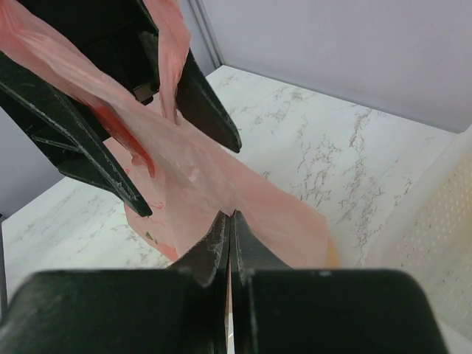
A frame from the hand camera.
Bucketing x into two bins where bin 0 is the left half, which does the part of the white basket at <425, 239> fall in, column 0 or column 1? column 1
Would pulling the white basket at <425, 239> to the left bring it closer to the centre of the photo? yes
